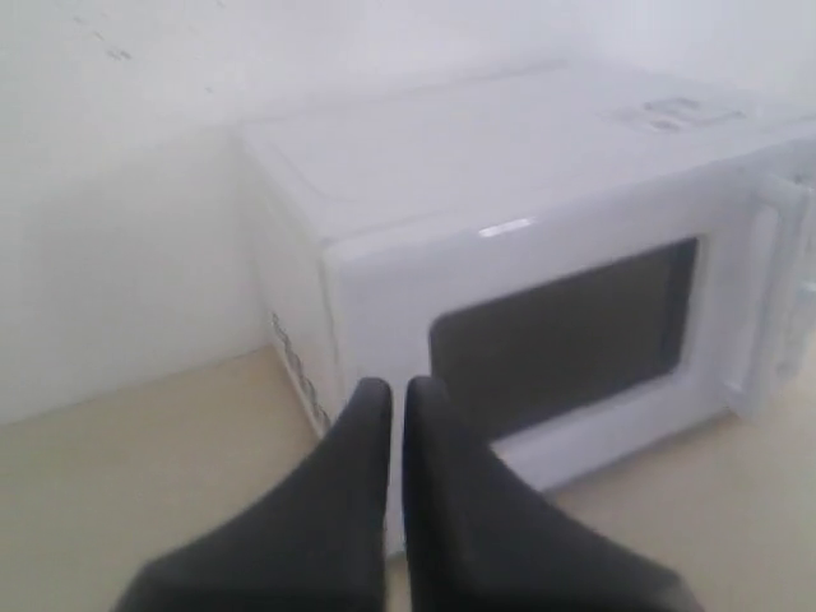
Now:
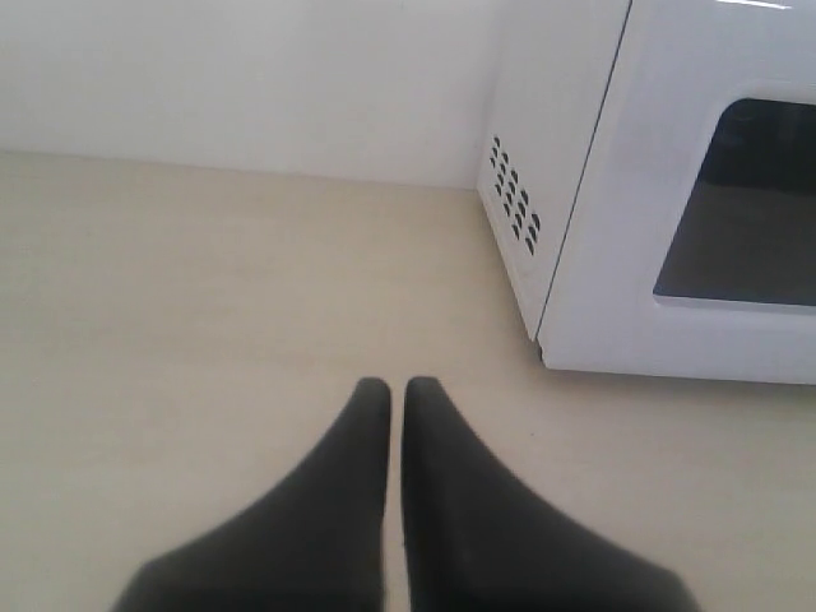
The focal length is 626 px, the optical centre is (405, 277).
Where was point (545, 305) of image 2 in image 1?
hidden
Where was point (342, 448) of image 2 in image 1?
on the gripper
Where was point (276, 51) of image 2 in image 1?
[23, 300]
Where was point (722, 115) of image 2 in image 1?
[430, 329]
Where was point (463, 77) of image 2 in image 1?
[225, 258]
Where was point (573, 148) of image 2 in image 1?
[329, 367]
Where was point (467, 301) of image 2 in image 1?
hidden
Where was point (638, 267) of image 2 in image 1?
hidden
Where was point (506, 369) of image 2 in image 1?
hidden
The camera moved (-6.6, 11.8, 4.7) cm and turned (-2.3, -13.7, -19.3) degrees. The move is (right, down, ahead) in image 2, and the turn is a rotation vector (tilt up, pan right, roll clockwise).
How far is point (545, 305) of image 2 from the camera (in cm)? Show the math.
Match in image 1: hidden, so can't triangulate
Estimated depth: about 40.8 cm
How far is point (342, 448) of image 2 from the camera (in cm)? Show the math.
Match in image 1: it moves with the camera, so can't triangulate
Estimated depth: about 8.7 cm
